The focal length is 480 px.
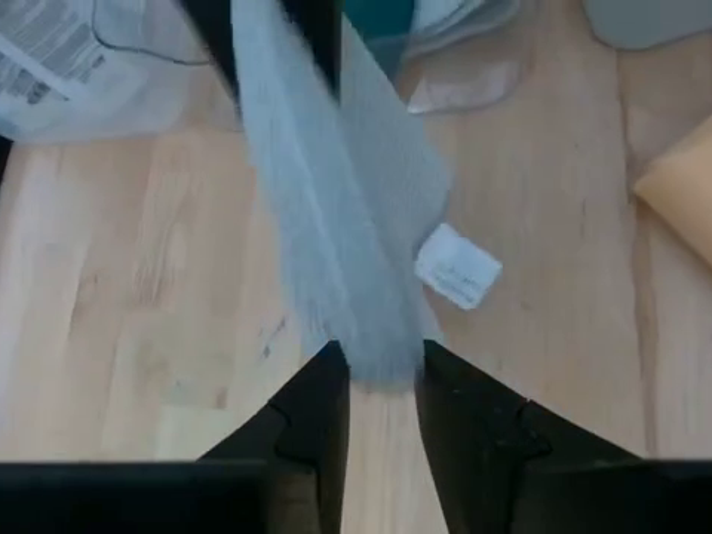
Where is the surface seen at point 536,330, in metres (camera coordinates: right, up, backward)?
(0.100, -0.035, -0.272)

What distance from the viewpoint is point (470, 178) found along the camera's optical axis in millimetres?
305

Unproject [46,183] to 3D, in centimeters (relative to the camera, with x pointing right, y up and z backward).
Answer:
(-26.4, 7.2, -39.5)

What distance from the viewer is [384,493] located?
0.880ft

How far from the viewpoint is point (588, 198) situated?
28.4 cm

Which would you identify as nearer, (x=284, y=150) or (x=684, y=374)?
(x=284, y=150)

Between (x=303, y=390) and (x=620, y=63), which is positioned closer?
(x=303, y=390)

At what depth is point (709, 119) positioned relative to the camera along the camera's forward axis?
27.0 cm

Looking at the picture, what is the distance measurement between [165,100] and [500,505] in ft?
1.265

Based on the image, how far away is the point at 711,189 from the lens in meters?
0.241

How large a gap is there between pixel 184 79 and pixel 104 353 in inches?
8.67

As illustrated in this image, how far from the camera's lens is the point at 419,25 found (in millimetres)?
317

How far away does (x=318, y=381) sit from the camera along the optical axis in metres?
0.083

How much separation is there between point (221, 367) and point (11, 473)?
0.950 ft

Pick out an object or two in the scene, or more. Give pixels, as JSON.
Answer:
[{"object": "white tag", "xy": [459, 267]}]

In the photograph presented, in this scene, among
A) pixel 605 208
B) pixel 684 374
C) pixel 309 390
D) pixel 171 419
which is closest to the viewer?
pixel 309 390

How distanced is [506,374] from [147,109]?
0.326 meters

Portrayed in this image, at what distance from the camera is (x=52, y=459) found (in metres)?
0.326
